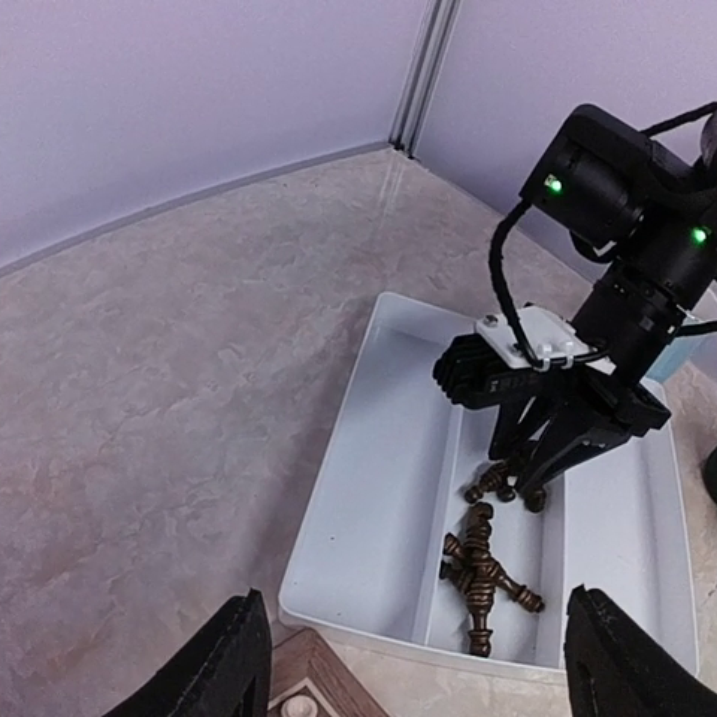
depth of the white tray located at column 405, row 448
Measure in centimetres. No need to be exact. -> The depth is 37 cm.
